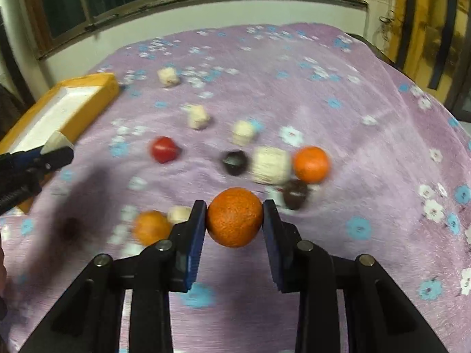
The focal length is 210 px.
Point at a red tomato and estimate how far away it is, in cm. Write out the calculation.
Location: (164, 150)
Edge pixels: (153, 139), (174, 160)
Apparent size = √((174 - 153)² + (160 - 139)²) = 30 px
Real size ≈ 3.1 cm
Distance from the camera = focal length · real size / apparent size = 210 · 3.1 / 30 = 21.7 cm
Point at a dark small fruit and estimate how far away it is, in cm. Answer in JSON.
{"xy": [235, 162], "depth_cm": 19.0}
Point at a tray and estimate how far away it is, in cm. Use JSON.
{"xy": [65, 110], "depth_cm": 34.5}
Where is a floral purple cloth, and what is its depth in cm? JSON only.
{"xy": [371, 134], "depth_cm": 20.0}
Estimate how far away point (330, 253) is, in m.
0.134
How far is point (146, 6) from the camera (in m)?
1.023
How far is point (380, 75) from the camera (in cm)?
29.7
